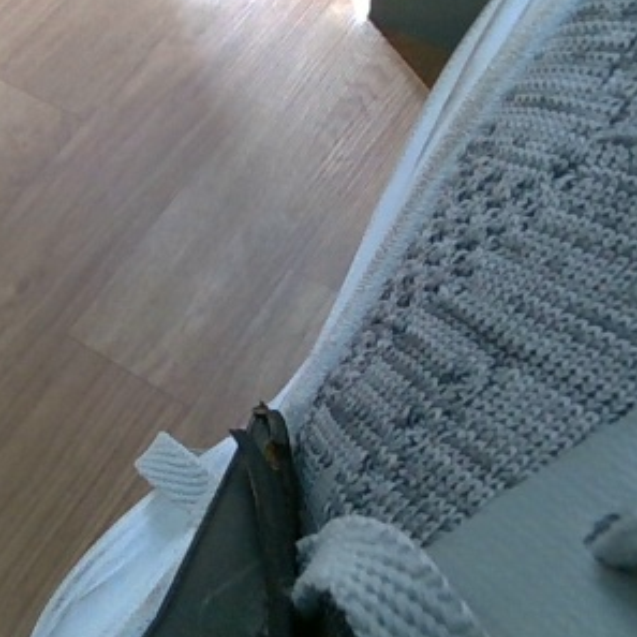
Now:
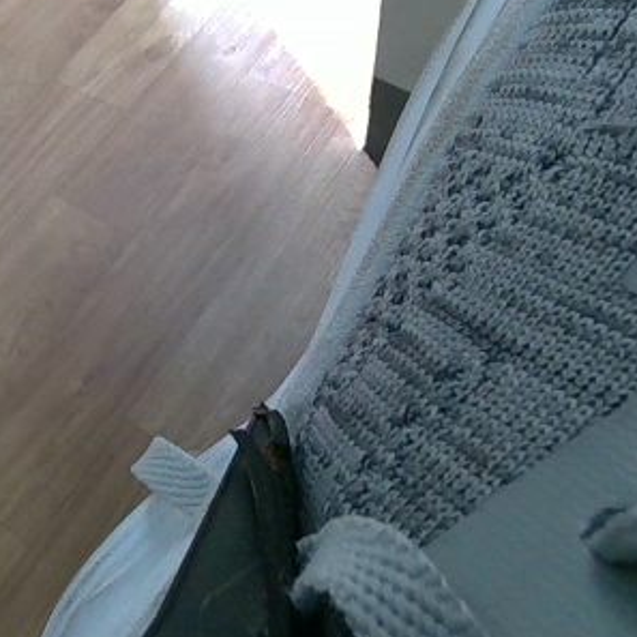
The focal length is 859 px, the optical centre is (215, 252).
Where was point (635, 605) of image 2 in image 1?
on the gripper
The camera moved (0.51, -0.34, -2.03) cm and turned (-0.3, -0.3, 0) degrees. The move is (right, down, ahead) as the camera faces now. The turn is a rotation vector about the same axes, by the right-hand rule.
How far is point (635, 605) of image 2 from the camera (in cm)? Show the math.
In image 1: it moves with the camera, so can't triangulate
Depth ≈ 6.2 cm
